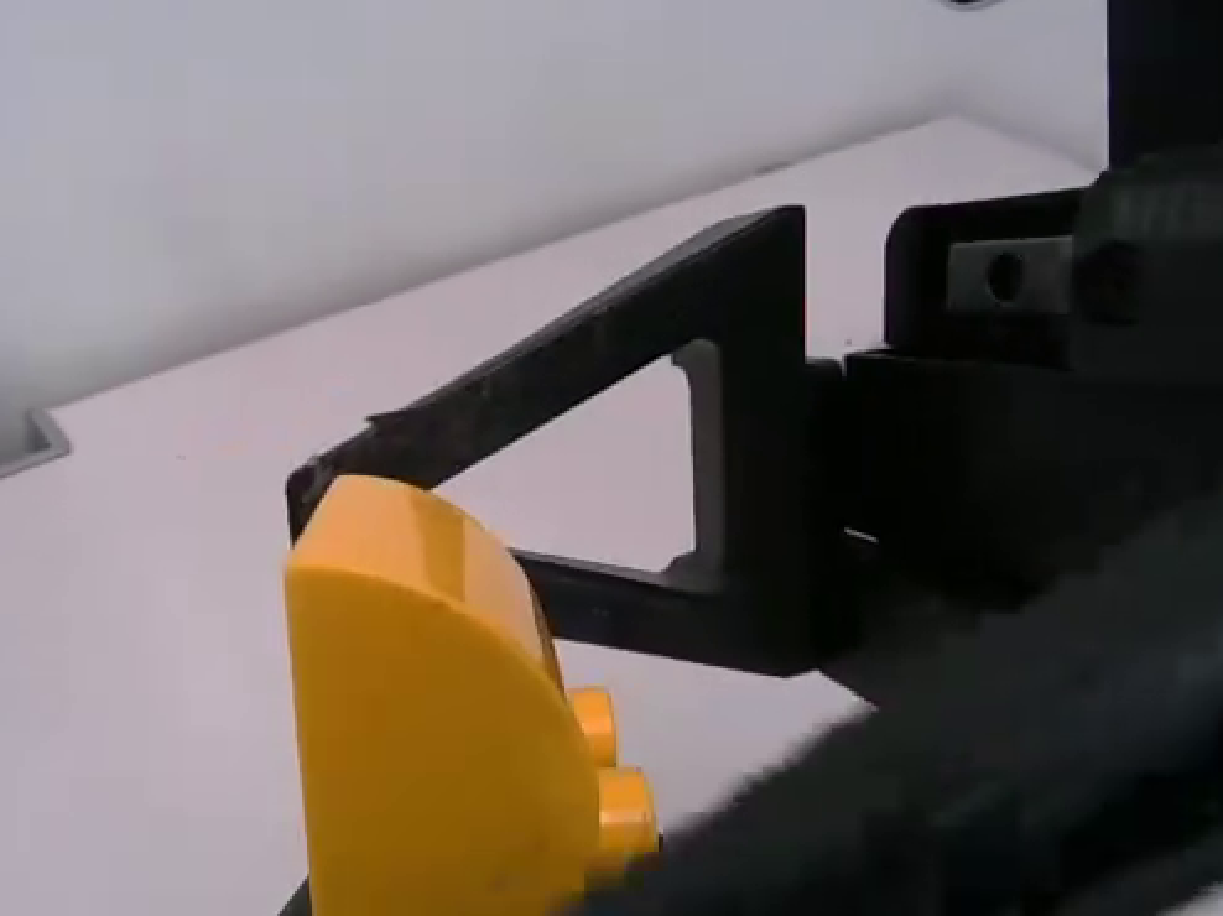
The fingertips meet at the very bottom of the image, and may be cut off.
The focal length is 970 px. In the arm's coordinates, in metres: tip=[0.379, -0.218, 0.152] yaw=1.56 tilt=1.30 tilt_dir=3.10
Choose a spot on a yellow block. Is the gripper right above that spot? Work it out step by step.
Yellow block: pixel (429, 808)
Spot straight below the gripper: (491, 894)
Offset right in the image ≈ -0.007 m
Offset up in the image ≈ -0.012 m, ignoring height (the point only appears above the landing spot because of the viewpoint)
Image right, in the arm's axes = (cos(yaw), sin(yaw)) = (cos(1.56), sin(1.56)) = (0.011, 1.000)
Image up, in the arm's axes = (-sin(yaw), cos(yaw)) = (-1.000, 0.011)
Move = offset right × image right + offset up × image up = -0.007 × (0.011, 1.000) + (-0.012) × (-1.000, 0.011) = (0.012, -0.007) m
Goal = tip + move = (0.379, -0.218) + (0.012, -0.007) = (0.391, -0.225) m
Length of the move = √(0.012² + (-0.007)²) = 0.014 m
Lined up (within 0.02 m)? 0.014 < 0.02, so yes
